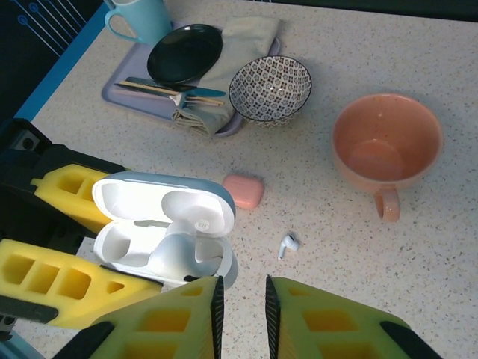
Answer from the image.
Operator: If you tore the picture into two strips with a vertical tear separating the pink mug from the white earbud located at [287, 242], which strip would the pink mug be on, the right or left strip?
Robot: right
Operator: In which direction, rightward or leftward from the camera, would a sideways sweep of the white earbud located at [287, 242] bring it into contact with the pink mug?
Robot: rightward
